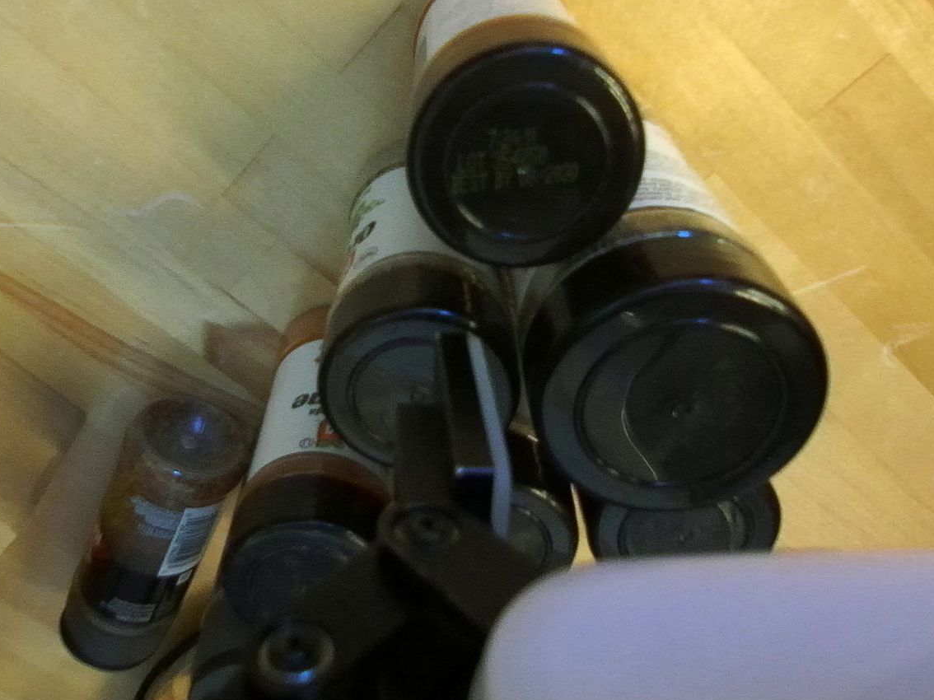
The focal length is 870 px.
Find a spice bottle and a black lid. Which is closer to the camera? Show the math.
Spice bottle: pixel (185, 441), depth ~ 30.2 cm
Black lid: pixel (735, 525), depth ~ 20.2 cm
Depths: 20.2 < 30.2
Closer to the camera: black lid
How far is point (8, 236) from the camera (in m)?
0.29
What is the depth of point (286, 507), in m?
0.21
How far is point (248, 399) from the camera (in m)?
0.32
